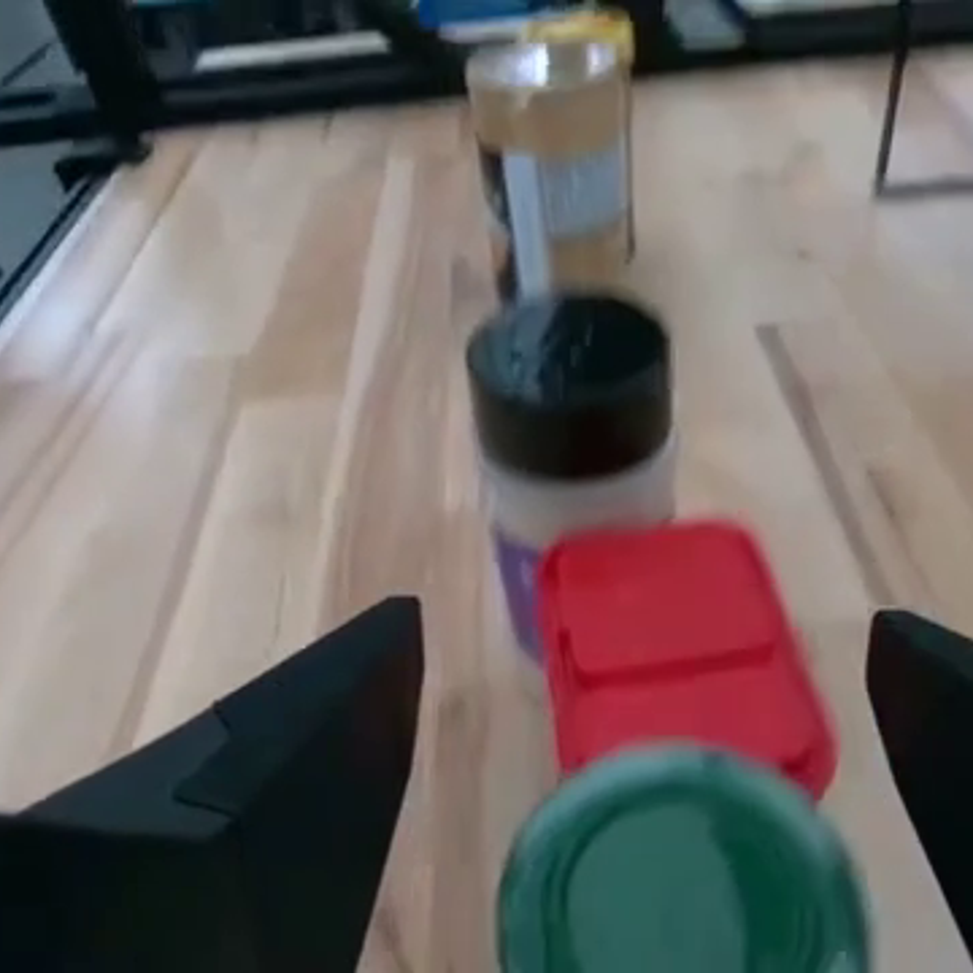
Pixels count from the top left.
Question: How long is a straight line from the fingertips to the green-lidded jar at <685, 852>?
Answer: 0.027m.

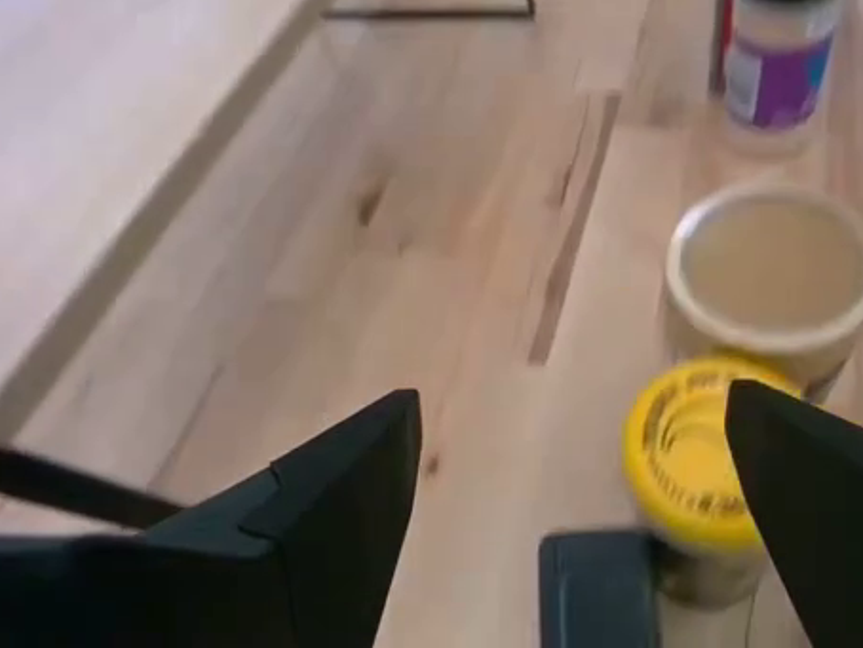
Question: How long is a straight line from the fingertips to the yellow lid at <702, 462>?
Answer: 0.056m.

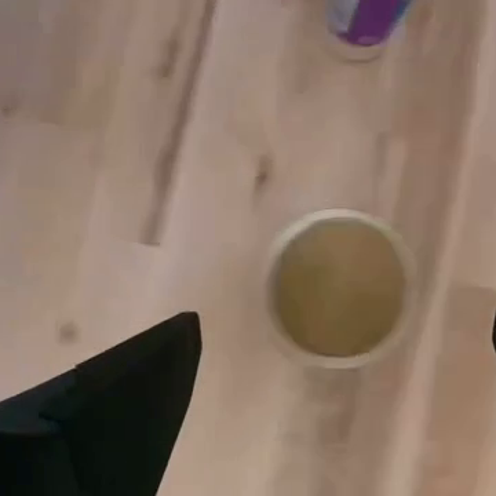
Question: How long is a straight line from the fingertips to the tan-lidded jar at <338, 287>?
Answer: 0.053m.

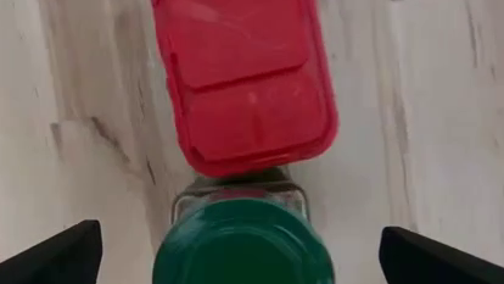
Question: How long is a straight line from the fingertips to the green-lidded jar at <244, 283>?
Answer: 0.017m.

